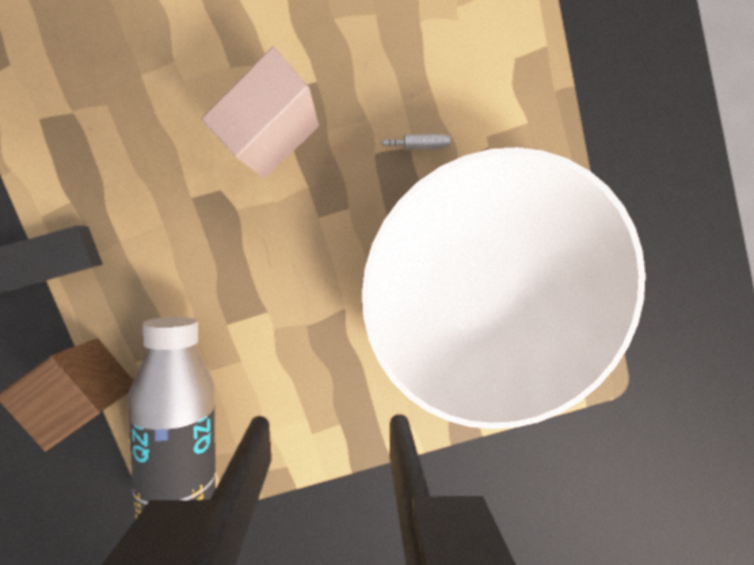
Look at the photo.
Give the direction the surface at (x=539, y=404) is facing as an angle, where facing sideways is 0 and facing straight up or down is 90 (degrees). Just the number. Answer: 15
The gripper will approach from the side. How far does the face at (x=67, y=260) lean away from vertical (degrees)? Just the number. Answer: 90
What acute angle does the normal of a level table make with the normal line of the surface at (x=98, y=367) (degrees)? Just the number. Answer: 90
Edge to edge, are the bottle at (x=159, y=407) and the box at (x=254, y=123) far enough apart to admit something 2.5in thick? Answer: yes
